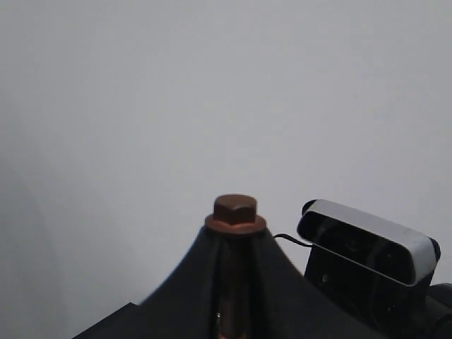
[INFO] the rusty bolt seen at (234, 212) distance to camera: 10.7 cm
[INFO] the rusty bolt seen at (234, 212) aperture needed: 1.4 cm
